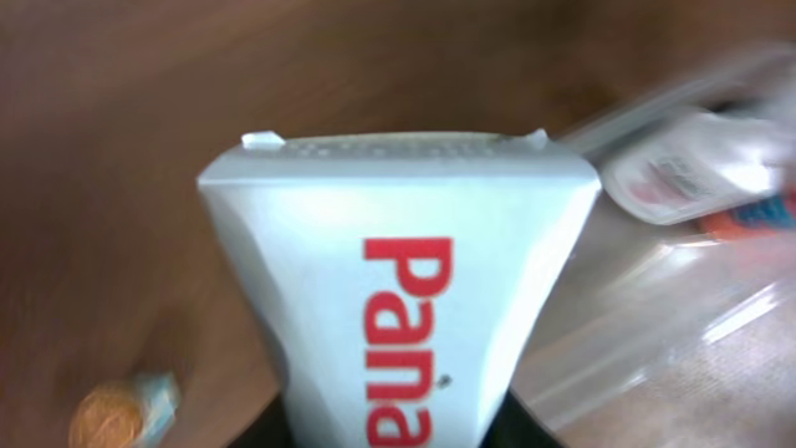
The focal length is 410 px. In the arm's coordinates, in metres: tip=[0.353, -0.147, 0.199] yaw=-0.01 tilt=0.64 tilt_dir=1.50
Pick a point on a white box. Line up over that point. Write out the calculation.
White box: pixel (398, 274)
Spot straight below the gripper: (395, 367)
Gap right in the picture ≈ -0.002 m
Gap up in the picture ≈ 0.019 m
Picture right, in the arm's axes = (cos(yaw), sin(yaw)) = (cos(-0.01), sin(-0.01)) = (1.000, -0.010)
Picture up, in the arm's axes = (-sin(yaw), cos(yaw)) = (0.010, 1.000)
Move = gap right × picture right + gap up × picture up = -0.002 × (1.000, -0.010) + 0.019 × (0.010, 1.000) = (-0.002, 0.019) m
Goal = tip + move = (0.353, -0.147) + (-0.002, 0.019) = (0.351, -0.128) m
Distance to move = √((-0.002)² + 0.019²) = 0.019 m
Lined up to begin with (within 0.02 m)? 0.019 < 0.02, so yes
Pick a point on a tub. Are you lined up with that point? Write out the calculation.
Tub: pixel (673, 310)
Spot straight below the gripper: (395, 367)
Gap right in the picture ≈ 0.229 m
Gap up in the picture ≈ 0.009 m
Picture right, in the arm's axes = (cos(yaw), sin(yaw)) = (cos(-0.01), sin(-0.01)) = (1.000, -0.010)
Picture up, in the arm's axes = (-sin(yaw), cos(yaw)) = (0.010, 1.000)
Move = gap right × picture right + gap up × picture up = 0.229 × (1.000, -0.010) + 0.009 × (0.010, 1.000) = (0.229, 0.007) m
Goal = tip + move = (0.353, -0.147) + (0.229, 0.007) = (0.582, -0.140) m
Distance to move = √(0.229² + 0.007²) = 0.229 m
Lined up (within 0.02 m)? 0.229 ≥ 0.02, so no
